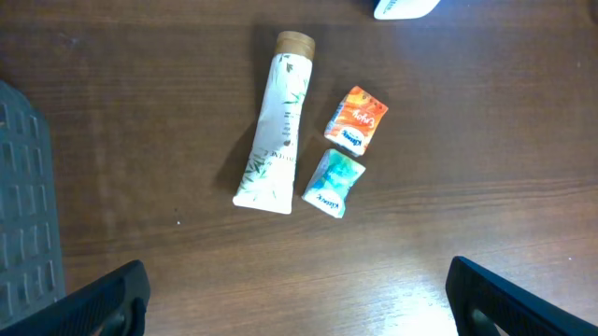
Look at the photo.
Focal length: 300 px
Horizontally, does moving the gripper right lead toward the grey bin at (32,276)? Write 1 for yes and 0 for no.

0

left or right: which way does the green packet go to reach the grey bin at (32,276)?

left

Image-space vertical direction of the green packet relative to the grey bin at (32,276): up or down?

up

